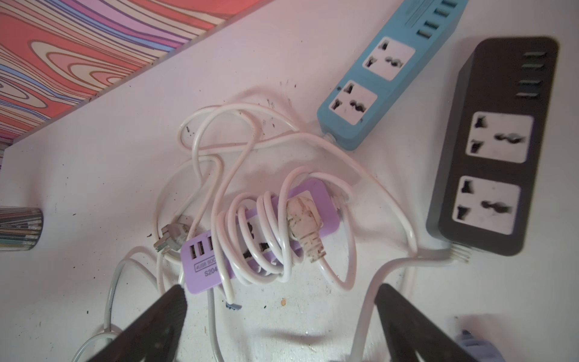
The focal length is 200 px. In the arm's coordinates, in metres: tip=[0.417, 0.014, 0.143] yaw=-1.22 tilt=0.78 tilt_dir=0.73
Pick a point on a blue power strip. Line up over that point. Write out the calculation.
Blue power strip: at (421, 25)
Where the gripper would land: (323, 263)
Error right in the picture ≈ 0.111 m
Error up in the picture ≈ 0.216 m
Picture right, in the arm's axes = (cos(yaw), sin(yaw)) = (cos(-1.22), sin(-1.22)) = (0.344, -0.939)
Picture up, in the arm's axes = (-sin(yaw), cos(yaw)) = (0.939, 0.344)
Move = error right × picture right + error up × picture up = 0.111 × (0.344, -0.939) + 0.216 × (0.939, 0.344) = (0.241, -0.030) m
Goal = tip + move = (0.417, 0.014) + (0.241, -0.030) = (0.658, -0.016) m
Distance to move = √(0.241² + (-0.030)²) = 0.243 m
Lined up before moving (within 0.02 m)? 0.243 ≥ 0.02, so no
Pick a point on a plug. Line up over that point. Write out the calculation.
Plug: at (304, 225)
Where the gripper would land: (323, 263)
Error right in the picture ≈ -0.002 m
Error up in the picture ≈ 0.033 m
Picture right, in the arm's axes = (cos(yaw), sin(yaw)) = (cos(-1.22), sin(-1.22)) = (0.344, -0.939)
Picture up, in the arm's axes = (-sin(yaw), cos(yaw)) = (0.939, 0.344)
Move = error right × picture right + error up × picture up = -0.002 × (0.344, -0.939) + 0.033 × (0.939, 0.344) = (0.030, 0.013) m
Goal = tip + move = (0.417, 0.014) + (0.030, 0.013) = (0.447, 0.027) m
Distance to move = √(0.030² + 0.013²) = 0.033 m
Lined up before moving (within 0.02 m)? 0.033 ≥ 0.02, so no
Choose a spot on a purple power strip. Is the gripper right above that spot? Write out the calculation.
Purple power strip: at (197, 255)
Where the gripper would land: (323, 263)
Error right in the picture ≈ -0.119 m
Error up in the picture ≈ 0.006 m
Picture right, in the arm's axes = (cos(yaw), sin(yaw)) = (cos(-1.22), sin(-1.22)) = (0.344, -0.939)
Picture up, in the arm's axes = (-sin(yaw), cos(yaw)) = (0.939, 0.344)
Move = error right × picture right + error up × picture up = -0.119 × (0.344, -0.939) + 0.006 × (0.939, 0.344) = (-0.035, 0.114) m
Goal = tip + move = (0.417, 0.014) + (-0.035, 0.114) = (0.382, 0.128) m
Distance to move = √((-0.035)² + 0.114²) = 0.119 m
Lined up (within 0.02 m)? 0.119 ≥ 0.02, so no
